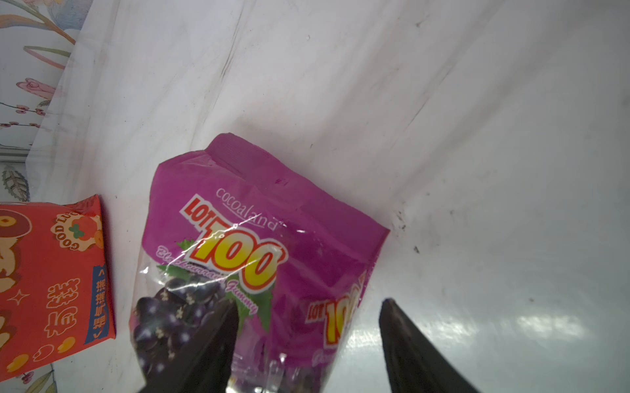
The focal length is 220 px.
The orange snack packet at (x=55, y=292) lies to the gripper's left.
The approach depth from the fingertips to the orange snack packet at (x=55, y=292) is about 12 centimeters.
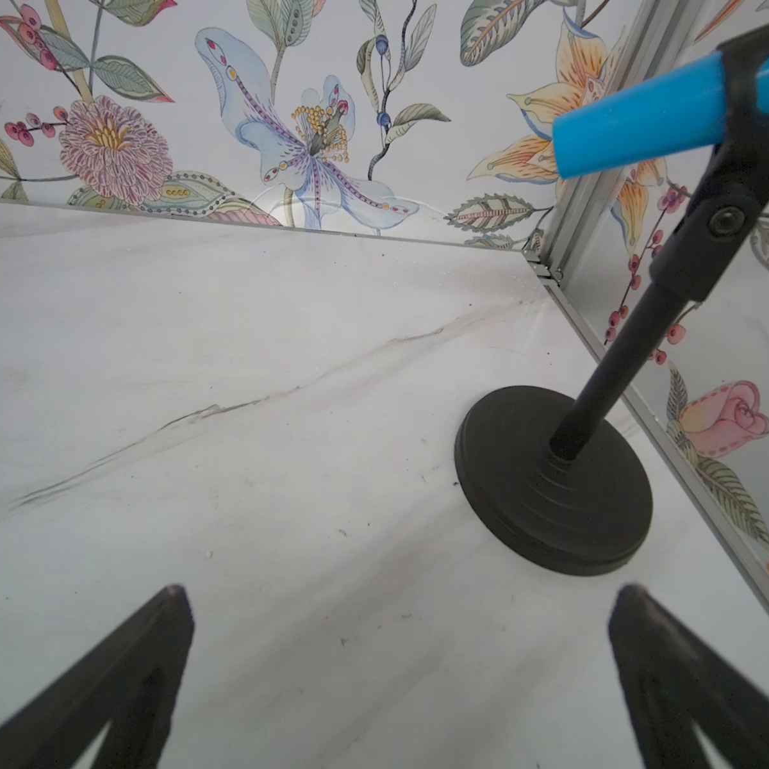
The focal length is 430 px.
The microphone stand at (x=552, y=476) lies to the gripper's right.
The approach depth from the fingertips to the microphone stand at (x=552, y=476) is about 13 centimeters.
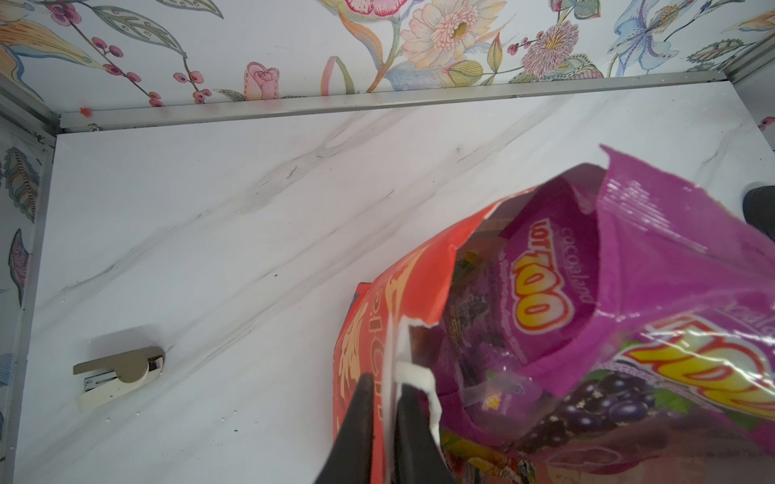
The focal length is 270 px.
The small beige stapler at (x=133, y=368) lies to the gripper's left.
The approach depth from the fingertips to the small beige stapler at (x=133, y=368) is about 11 centimeters.
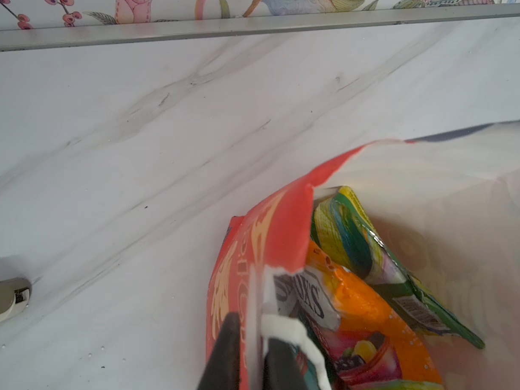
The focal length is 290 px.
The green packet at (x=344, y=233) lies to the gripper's right.
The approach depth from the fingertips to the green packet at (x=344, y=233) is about 9 centimeters.
